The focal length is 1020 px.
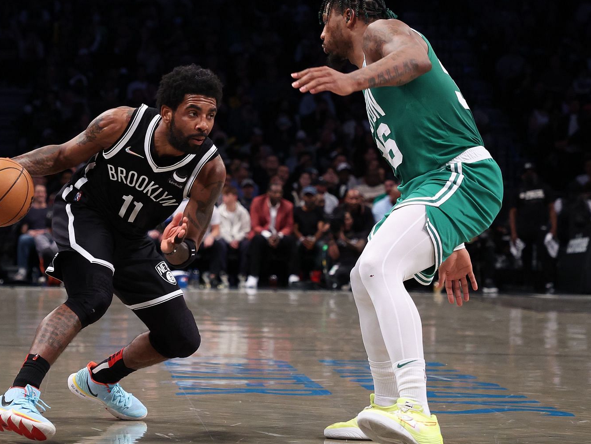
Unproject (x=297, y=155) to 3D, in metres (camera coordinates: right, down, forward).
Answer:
(0.04, -1.12, 17.25)

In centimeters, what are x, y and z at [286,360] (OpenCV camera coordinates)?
(-6, 92, 676)

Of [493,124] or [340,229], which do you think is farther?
[493,124]

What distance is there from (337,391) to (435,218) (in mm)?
1874

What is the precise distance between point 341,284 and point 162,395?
31.3 ft

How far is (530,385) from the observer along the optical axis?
19.4 feet

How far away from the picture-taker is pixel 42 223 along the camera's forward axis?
14.5 metres

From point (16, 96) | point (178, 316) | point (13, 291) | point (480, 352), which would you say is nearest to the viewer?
point (178, 316)

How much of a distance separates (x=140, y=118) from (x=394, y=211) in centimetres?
127

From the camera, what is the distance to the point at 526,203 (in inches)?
591

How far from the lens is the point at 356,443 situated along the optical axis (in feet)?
13.6

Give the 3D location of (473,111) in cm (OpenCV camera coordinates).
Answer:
(336, -209, 1927)

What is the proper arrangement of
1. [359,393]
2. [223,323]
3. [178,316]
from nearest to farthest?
1. [178,316]
2. [359,393]
3. [223,323]

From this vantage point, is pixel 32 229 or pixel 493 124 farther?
pixel 493 124

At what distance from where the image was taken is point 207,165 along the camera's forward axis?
182 inches

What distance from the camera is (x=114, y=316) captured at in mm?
9823

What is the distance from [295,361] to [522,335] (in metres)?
2.70

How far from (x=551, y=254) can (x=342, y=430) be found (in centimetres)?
1133

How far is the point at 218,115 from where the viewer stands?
63.0ft

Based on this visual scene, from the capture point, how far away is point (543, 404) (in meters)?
5.19

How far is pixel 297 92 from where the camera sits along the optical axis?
66.4 feet

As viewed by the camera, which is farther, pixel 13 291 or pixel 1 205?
pixel 13 291

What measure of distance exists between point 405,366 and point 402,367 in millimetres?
14
